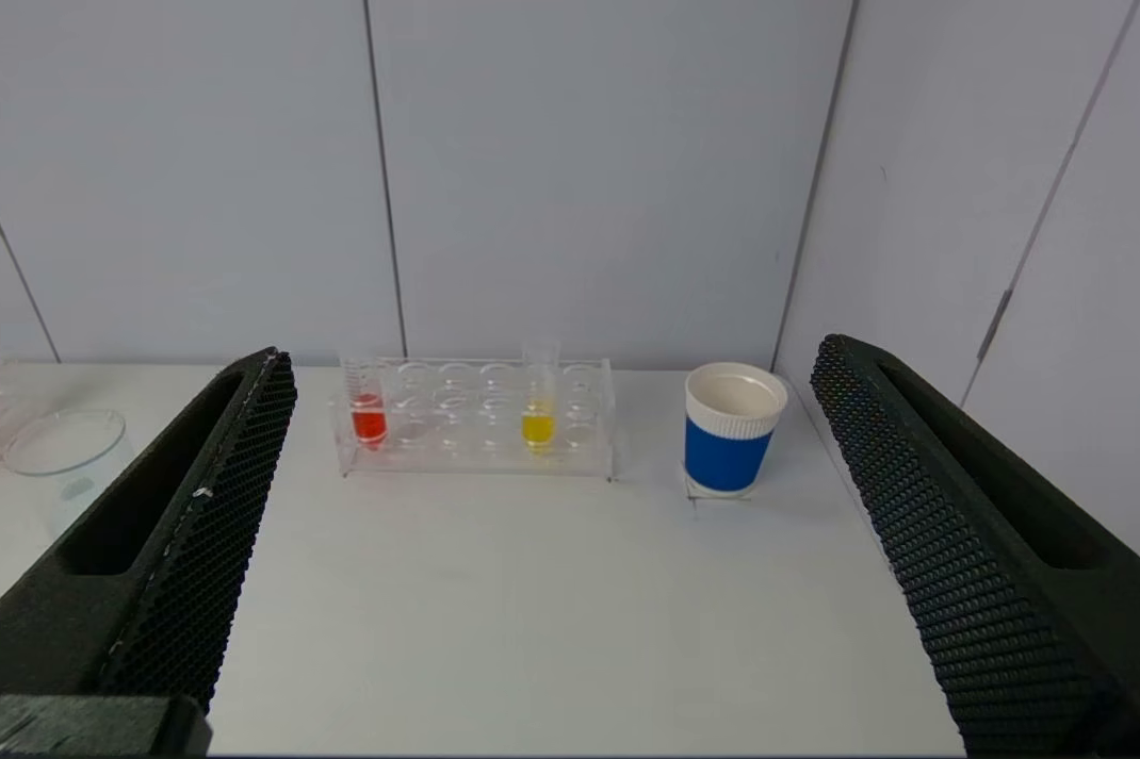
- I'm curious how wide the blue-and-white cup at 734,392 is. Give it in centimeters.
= 6.3
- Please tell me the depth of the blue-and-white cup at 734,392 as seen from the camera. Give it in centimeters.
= 55.3
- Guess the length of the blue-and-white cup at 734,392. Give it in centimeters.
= 10.7
